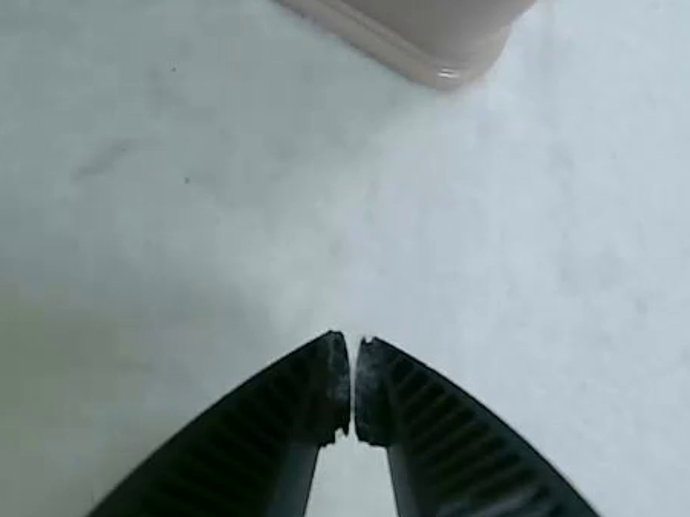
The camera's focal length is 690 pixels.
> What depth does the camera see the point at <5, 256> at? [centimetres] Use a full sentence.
The depth of the point at <5, 256> is 15 cm.
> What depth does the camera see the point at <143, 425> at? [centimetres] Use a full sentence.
The depth of the point at <143, 425> is 15 cm.
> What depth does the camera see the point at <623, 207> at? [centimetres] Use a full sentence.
The depth of the point at <623, 207> is 19 cm.
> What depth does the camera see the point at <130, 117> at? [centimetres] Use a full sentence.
The depth of the point at <130, 117> is 16 cm.
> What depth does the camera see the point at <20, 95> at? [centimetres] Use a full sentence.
The depth of the point at <20, 95> is 16 cm.
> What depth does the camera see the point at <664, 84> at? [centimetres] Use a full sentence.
The depth of the point at <664, 84> is 20 cm.
